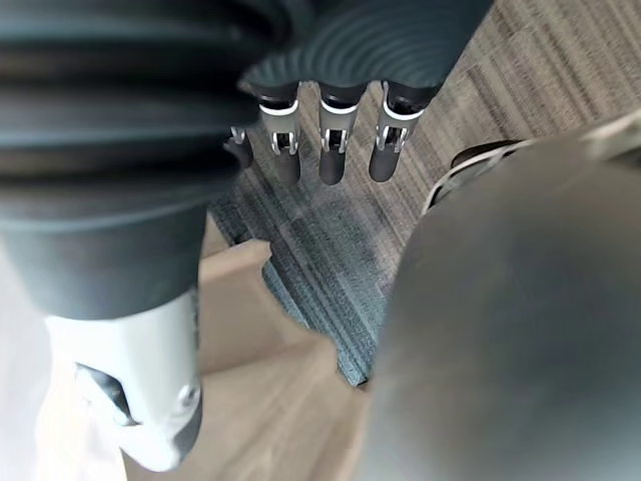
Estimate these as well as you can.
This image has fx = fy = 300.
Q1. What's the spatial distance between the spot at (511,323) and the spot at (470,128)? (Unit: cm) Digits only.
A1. 52.0

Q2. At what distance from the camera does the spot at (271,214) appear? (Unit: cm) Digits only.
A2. 66.4

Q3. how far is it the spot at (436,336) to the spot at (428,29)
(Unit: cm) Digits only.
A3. 9.1

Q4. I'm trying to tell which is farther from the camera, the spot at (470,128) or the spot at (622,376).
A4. spot at (470,128)

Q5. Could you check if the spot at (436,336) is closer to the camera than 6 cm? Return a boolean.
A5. False

